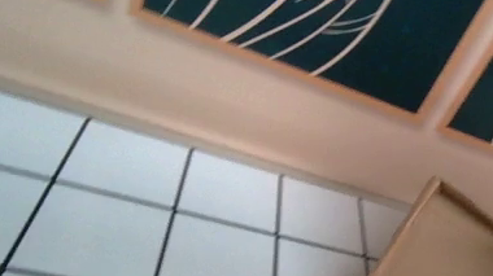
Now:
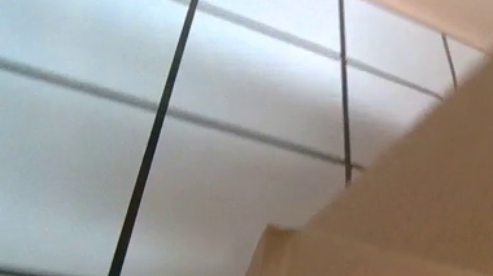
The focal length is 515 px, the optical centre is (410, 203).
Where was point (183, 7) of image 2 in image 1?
[168, 212]
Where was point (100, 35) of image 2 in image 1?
[115, 246]
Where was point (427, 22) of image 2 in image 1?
[348, 190]
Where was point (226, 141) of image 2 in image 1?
out of view
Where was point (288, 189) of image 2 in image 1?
out of view
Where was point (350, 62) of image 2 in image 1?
[283, 237]
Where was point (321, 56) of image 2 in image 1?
[261, 235]
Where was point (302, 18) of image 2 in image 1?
[251, 206]
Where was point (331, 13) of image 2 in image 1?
[272, 198]
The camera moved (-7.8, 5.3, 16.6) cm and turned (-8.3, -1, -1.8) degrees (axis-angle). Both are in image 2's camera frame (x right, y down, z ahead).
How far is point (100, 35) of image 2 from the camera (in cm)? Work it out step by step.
Match in image 1: (115, 246)
Lens distortion: small
Corrected for the turn = (115, 246) rotated by (8.3, 1, 1.8) degrees = (127, 162)
Disparity in y = 162 - 35 = 127 px
Pixels from centre = 162 - 203 = -41 px
Depth = (focal length * move down - pixels from centre * move ahead) / disparity = (515 * 5.3 - (-41) * 16.6) / 127 = (2729.5 - (-680.6)) / 127 = 3410.1 / 127 = 26.9 cm
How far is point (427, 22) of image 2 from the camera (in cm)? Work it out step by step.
Match in image 1: (348, 190)
Lens distortion: small
Corrected for the turn = (348, 190) rotated by (8.3, 1, 1.8) degrees = (358, 113)
Disparity in y = 113 - 22 = 91 px
Pixels from centre = 113 - 203 = -90 px
Depth = (focal length * move down - pixels from centre * move ahead) / disparity = (515 * 5.3 - (-90) * 16.6) / 91 = (2729.5 - (-1494)) / 91 = 4223.5 / 91 = 46.4 cm
